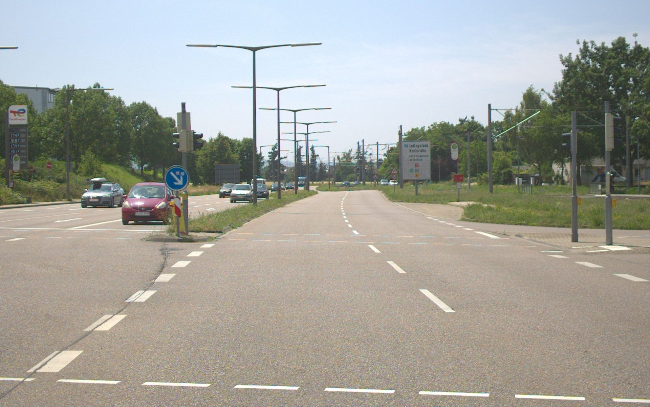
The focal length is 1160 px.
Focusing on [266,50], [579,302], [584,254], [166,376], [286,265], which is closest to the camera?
[166,376]

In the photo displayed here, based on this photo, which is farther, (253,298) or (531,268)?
(531,268)

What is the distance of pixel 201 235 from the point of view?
30.1 meters

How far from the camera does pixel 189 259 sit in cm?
2252

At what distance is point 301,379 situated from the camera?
9.10 m

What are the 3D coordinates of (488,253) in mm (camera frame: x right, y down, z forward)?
(3721, 1199, 26041)

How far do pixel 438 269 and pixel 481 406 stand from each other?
41.3ft

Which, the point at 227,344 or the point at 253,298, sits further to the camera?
the point at 253,298

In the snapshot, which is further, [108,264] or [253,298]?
[108,264]

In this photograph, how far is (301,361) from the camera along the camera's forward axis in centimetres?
1012

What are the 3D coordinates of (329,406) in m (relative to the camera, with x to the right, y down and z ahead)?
(0.05, 1.41, 8.00)

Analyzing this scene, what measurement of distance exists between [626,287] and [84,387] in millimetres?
10891

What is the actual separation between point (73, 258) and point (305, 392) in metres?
15.3

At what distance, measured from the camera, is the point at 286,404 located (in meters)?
7.99

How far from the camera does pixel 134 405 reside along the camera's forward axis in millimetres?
7979

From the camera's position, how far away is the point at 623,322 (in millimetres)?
12802

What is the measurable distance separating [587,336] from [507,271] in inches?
346

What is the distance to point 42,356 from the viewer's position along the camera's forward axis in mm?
10143

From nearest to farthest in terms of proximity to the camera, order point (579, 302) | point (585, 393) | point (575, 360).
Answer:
point (585, 393) < point (575, 360) < point (579, 302)

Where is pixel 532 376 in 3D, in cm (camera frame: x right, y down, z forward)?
(167, 140, 922)

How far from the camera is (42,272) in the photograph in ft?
63.7

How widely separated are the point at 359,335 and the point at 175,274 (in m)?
8.17

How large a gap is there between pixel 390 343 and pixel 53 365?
3.20 m
